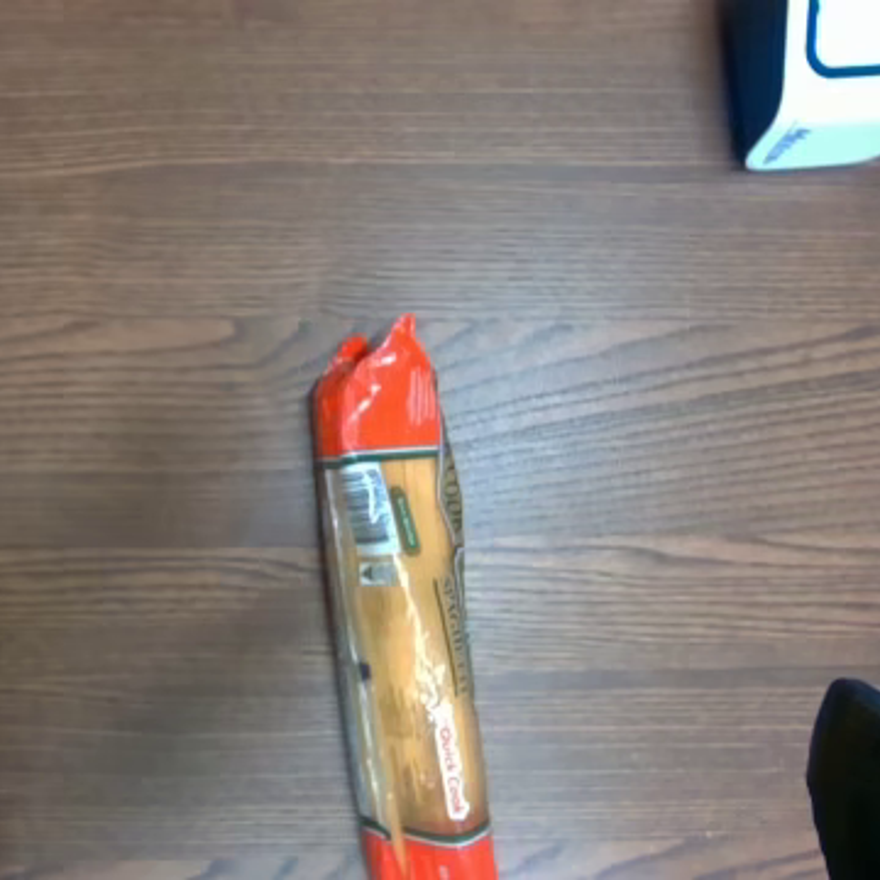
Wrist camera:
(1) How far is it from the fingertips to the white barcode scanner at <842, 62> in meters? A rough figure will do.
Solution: 0.44
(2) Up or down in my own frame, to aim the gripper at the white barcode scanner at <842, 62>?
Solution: up
